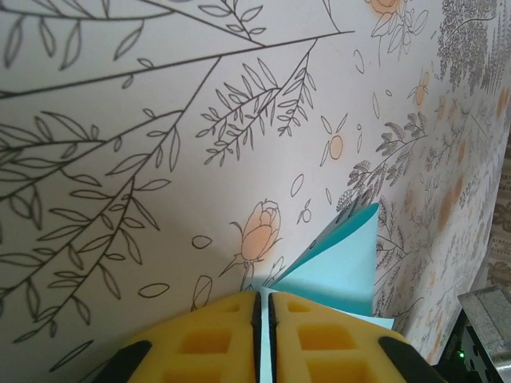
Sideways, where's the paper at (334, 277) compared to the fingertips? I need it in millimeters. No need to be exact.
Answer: 29 mm to the right
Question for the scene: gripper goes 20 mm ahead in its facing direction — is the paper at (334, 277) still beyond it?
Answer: yes
